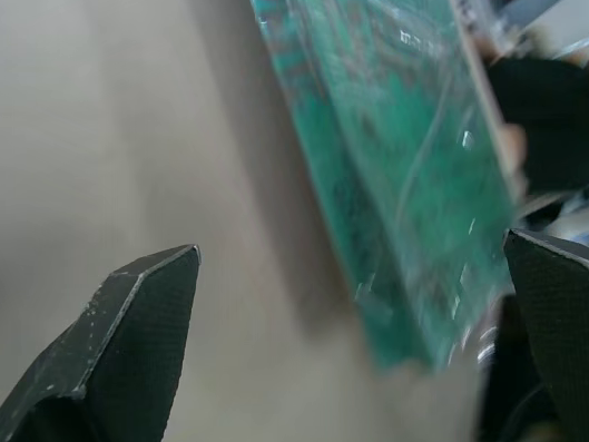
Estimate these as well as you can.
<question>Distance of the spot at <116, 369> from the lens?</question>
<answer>2.5 in</answer>
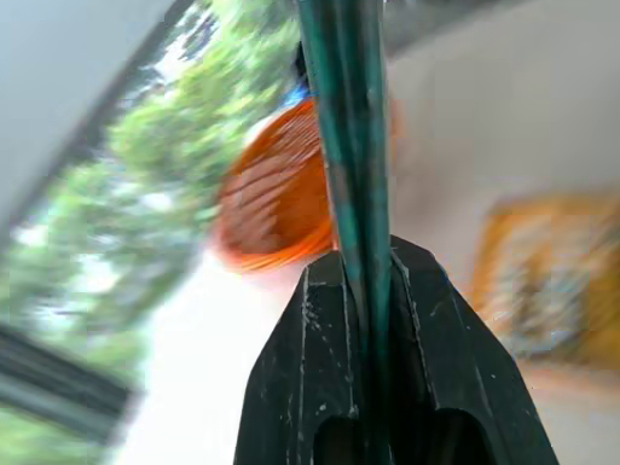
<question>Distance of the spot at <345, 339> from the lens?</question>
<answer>2.5 in</answer>
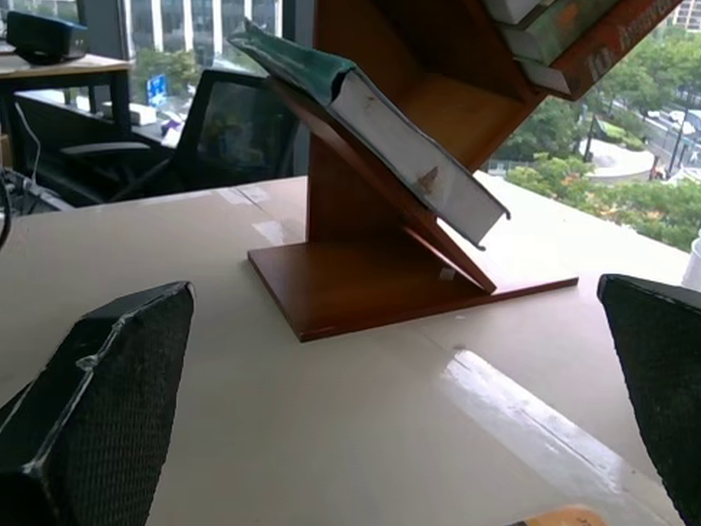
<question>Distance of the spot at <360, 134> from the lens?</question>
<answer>13.1 in</answer>
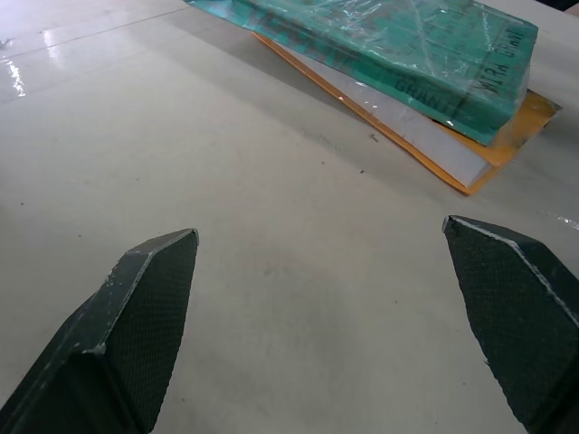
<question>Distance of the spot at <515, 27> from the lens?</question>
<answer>9.7 in</answer>
